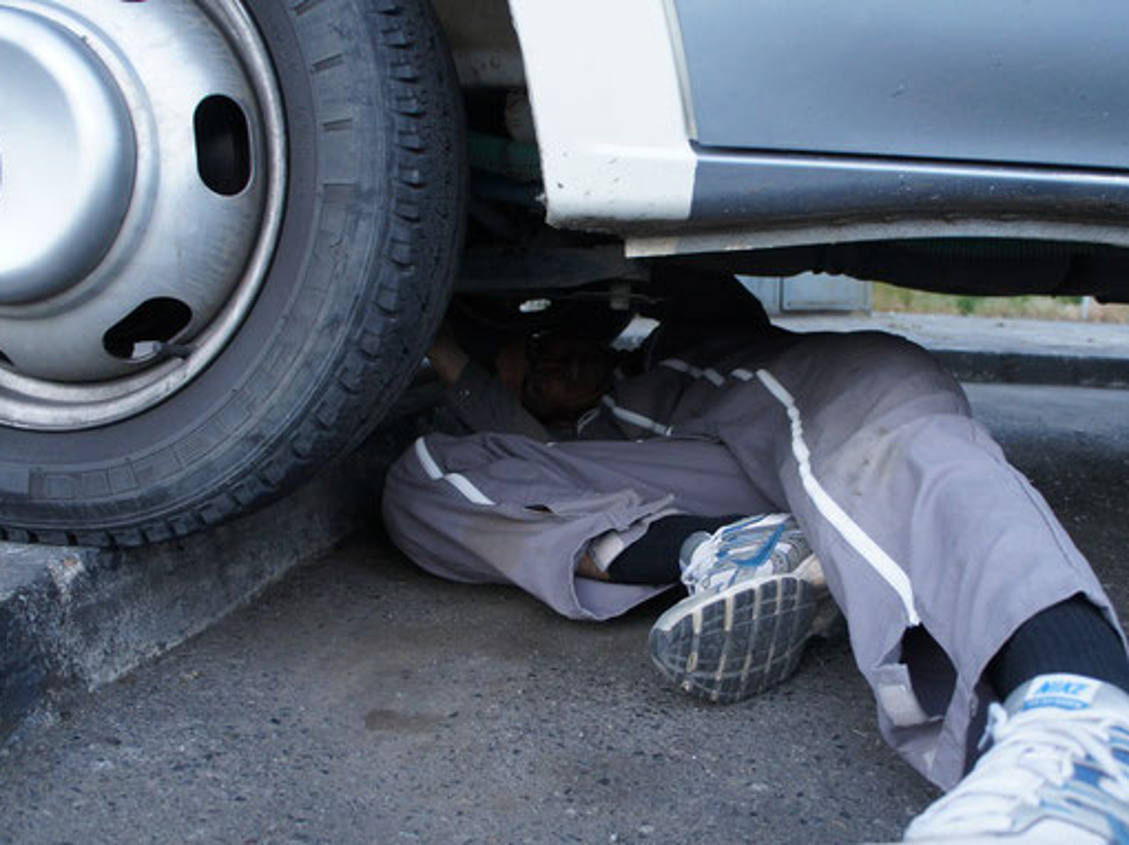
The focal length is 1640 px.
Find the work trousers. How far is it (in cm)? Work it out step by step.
Pixel: (802, 461)
Edges: (410, 454), (1088, 567)
Size in pixels = √((1088 - 410)² + (567 - 454)²) = 687 px
Physical size ≈ 68.8 cm
Depth = focal length · physical size / size in pixels = 1640 · 68.8 / 687 = 164.2 cm
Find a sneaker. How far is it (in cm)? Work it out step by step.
Pixel: (742, 609)
Edges: (687, 691), (798, 525)
Size in pixels = √((798 - 687)² + (691 - 525)²) = 200 px
Physical size ≈ 18.4 cm
Depth = focal length · physical size / size in pixels = 1640 · 18.4 / 200 = 150.9 cm
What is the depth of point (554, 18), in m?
1.40
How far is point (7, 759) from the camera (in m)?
1.39
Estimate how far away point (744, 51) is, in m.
1.39
